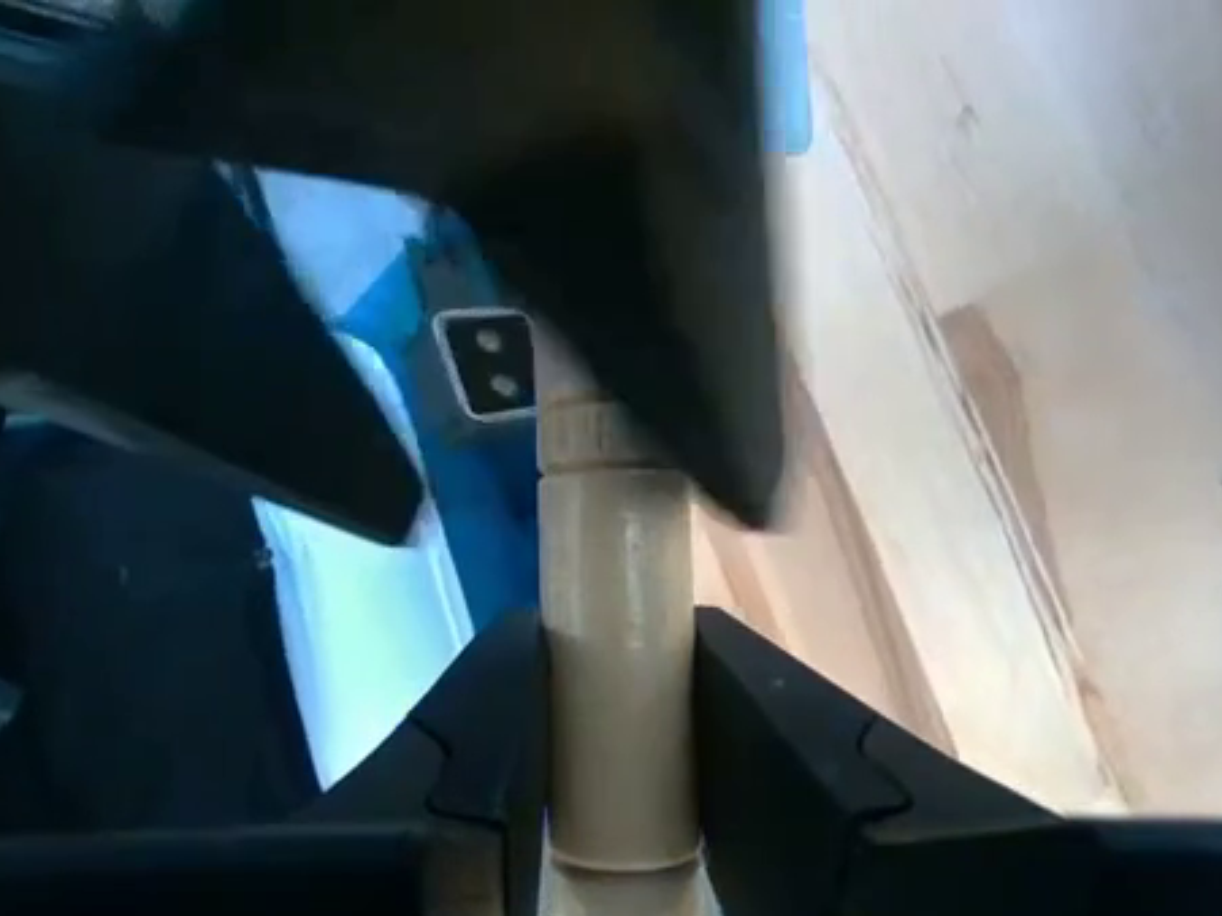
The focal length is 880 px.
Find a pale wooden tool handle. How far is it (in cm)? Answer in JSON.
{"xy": [613, 497], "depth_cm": 9.1}
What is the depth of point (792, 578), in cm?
29.1
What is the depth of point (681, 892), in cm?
8.8
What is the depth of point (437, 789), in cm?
6.2
